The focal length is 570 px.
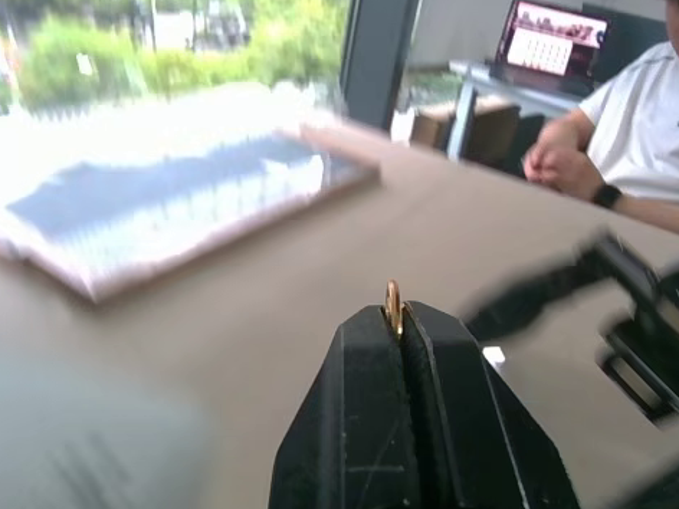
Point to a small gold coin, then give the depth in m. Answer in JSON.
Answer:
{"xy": [392, 305], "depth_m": 0.099}

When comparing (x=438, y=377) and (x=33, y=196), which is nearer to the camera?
(x=438, y=377)

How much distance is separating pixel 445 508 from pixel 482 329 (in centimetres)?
23.9

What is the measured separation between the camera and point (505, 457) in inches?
2.36

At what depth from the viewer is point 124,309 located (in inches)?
15.07

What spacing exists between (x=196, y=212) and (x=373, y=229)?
6.42 inches

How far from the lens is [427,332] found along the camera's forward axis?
0.255 feet

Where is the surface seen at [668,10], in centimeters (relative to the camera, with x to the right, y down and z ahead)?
(57.0, -42.3, 99.8)

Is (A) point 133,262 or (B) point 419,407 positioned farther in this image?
(A) point 133,262

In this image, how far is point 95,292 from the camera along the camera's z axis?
0.370m

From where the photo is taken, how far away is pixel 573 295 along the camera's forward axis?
0.908 ft

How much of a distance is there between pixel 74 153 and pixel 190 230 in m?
0.179

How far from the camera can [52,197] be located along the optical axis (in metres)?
0.465

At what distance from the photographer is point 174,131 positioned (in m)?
0.639

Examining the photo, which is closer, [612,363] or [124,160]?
[612,363]

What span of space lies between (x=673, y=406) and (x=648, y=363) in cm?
2.0

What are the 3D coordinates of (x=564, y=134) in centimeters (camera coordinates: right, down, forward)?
(45.7, -24.3, 116.1)

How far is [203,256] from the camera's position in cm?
44.1
